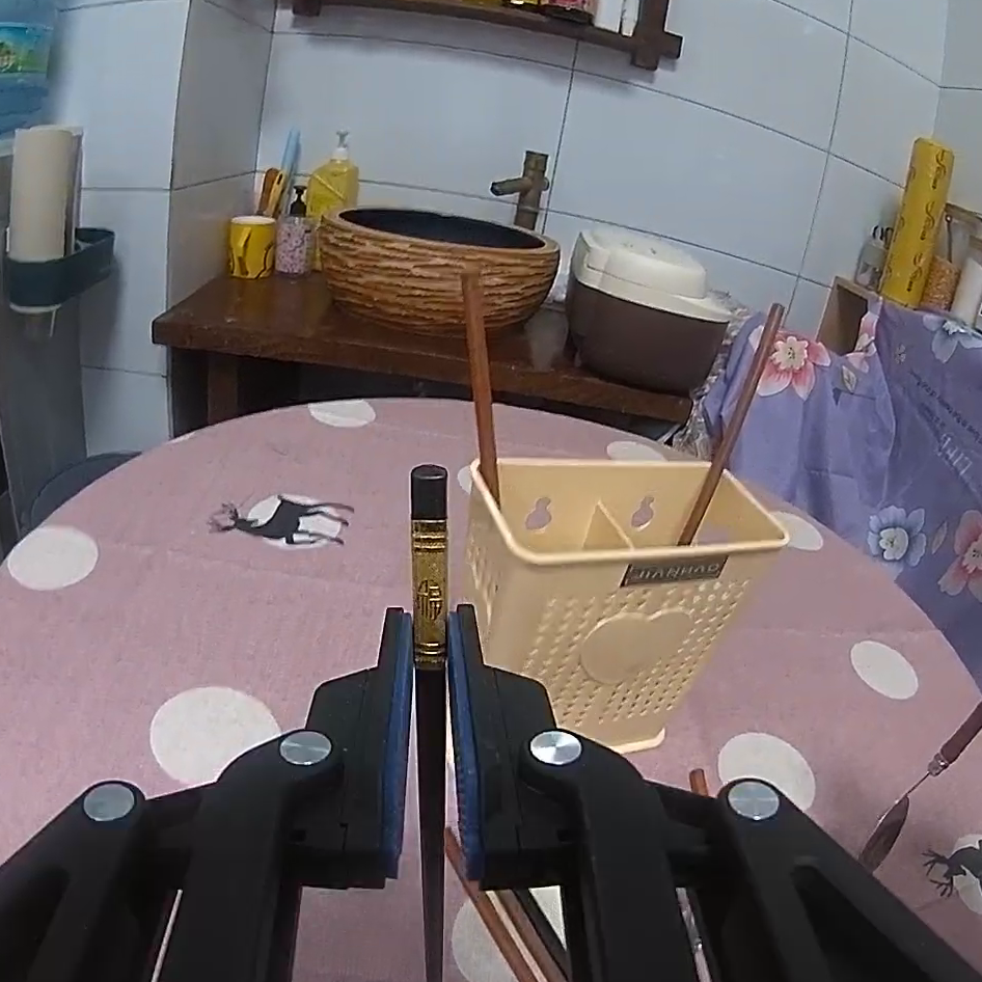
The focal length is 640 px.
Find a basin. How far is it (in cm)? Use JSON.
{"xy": [440, 266], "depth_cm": 82.6}
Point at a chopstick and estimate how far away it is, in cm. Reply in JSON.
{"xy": [427, 556], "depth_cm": 11.1}
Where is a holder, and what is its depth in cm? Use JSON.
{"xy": [622, 598], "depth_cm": 24.7}
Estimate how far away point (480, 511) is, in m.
0.261
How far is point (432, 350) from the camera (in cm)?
86.1
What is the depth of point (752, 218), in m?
1.152
